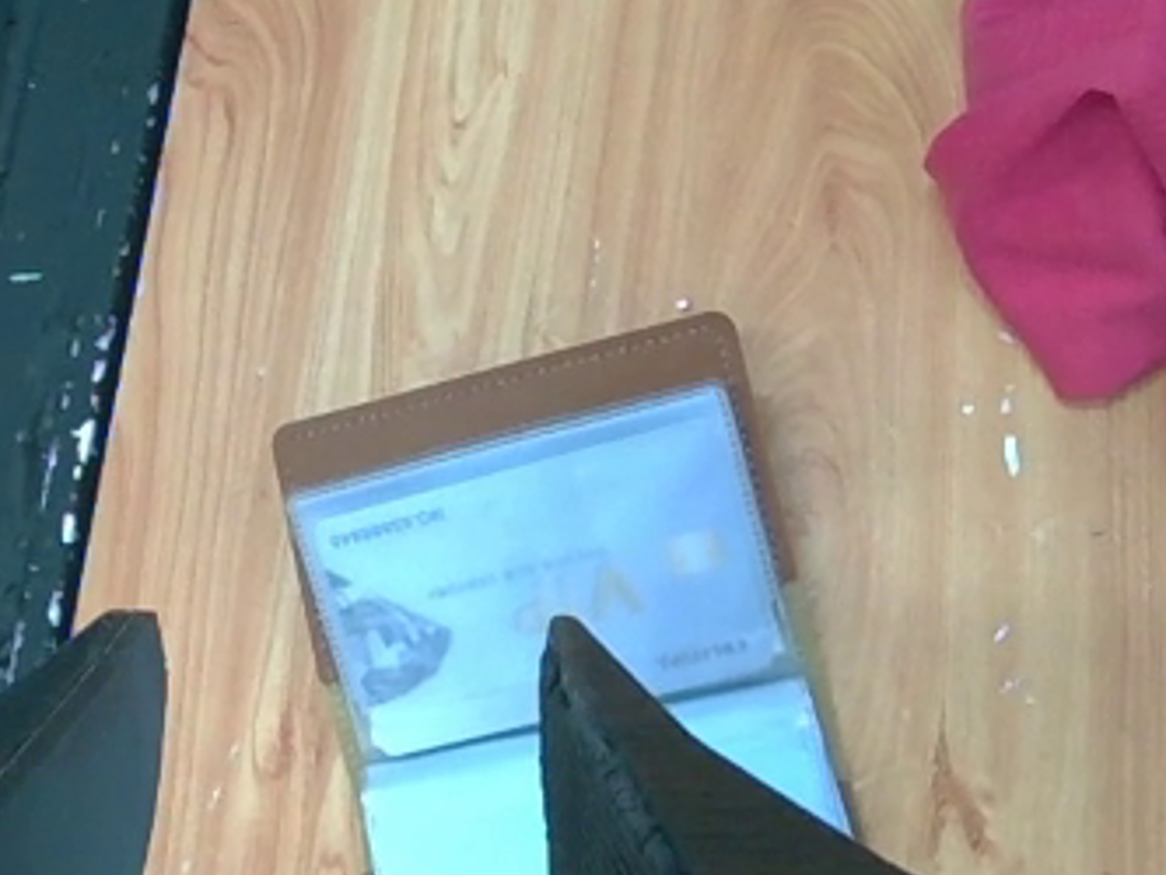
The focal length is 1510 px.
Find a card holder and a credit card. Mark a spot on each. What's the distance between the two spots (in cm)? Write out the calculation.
Card holder: pixel (611, 386), depth ≈ 30.8 cm
Credit card: pixel (579, 519), depth ≈ 31.0 cm
Difference in the image plane ≈ 2.8 cm
Depth difference = 31.0 - 30.8 = 0.2 cm
Distance = √(difference in the image plane² + depth difference²) = √(2.8² + 0.2²) = 2.8 cm
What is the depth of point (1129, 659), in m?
0.300
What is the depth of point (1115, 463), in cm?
31.1
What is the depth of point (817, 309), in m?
0.338
